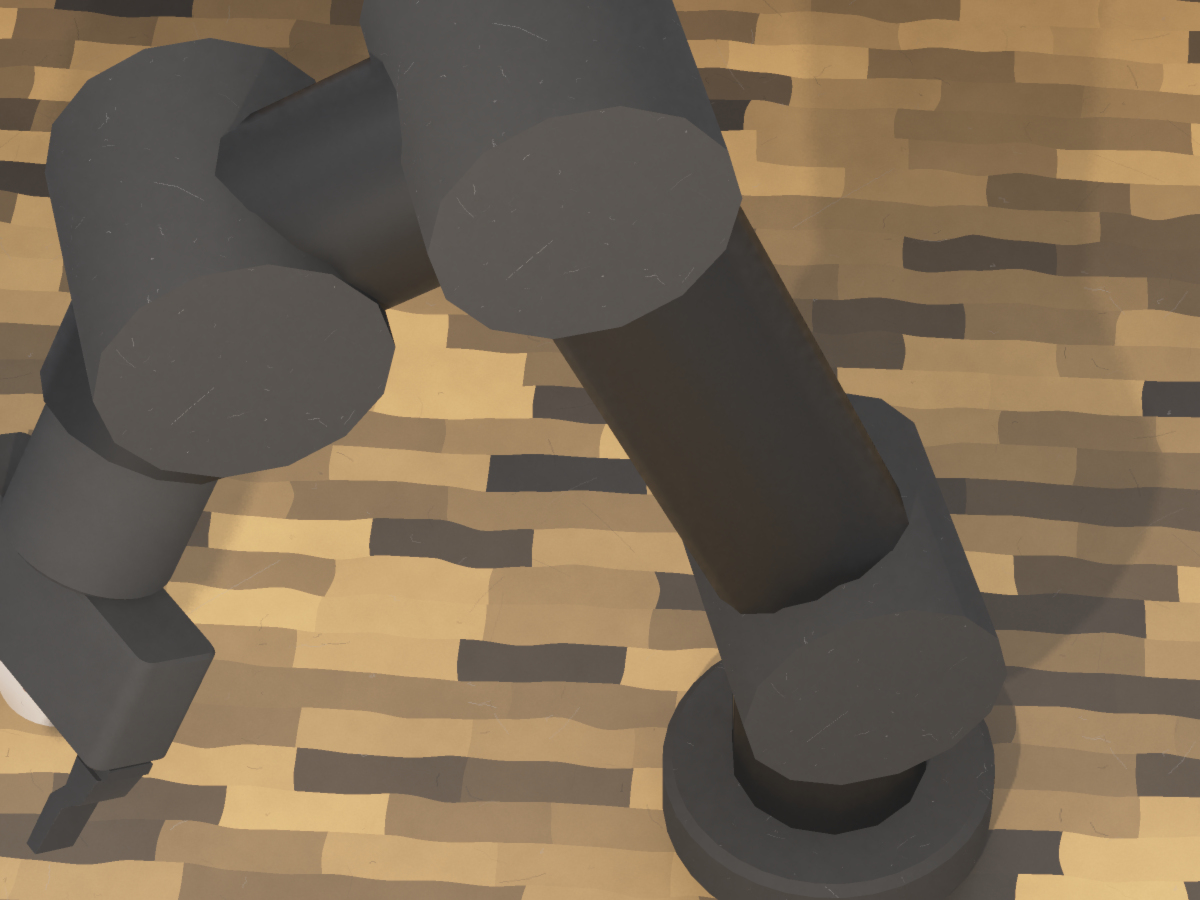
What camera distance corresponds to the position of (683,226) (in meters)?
1.31

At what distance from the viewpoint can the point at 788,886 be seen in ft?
5.30

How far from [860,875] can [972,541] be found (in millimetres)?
214

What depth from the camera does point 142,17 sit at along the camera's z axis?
2.00 metres

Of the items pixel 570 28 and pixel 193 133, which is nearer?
pixel 570 28

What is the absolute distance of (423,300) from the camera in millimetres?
1874

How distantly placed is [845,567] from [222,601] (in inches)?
14.32

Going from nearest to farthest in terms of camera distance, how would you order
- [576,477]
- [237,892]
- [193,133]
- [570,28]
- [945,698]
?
[570,28]
[193,133]
[945,698]
[237,892]
[576,477]

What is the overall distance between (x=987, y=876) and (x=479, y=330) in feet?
1.24

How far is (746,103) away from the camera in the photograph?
195.7 centimetres

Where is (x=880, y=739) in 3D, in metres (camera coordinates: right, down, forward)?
(0.109, 0.112, 1.556)

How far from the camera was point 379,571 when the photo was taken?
1.77m

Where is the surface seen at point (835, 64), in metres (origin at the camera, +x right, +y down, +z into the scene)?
(0.116, -0.189, 1.973)

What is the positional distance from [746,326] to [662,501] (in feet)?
0.36

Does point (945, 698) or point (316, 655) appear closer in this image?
point (945, 698)

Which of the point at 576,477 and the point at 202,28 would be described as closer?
the point at 576,477

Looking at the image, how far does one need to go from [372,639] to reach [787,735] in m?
0.27

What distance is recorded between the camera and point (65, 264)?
1.41m

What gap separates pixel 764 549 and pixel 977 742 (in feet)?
0.71

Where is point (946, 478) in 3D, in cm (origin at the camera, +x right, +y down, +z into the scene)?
(15.5, 1.3, 179.7)

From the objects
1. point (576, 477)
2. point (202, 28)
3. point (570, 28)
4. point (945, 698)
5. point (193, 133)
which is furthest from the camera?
point (202, 28)

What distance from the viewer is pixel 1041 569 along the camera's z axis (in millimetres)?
1762

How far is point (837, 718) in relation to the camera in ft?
5.05
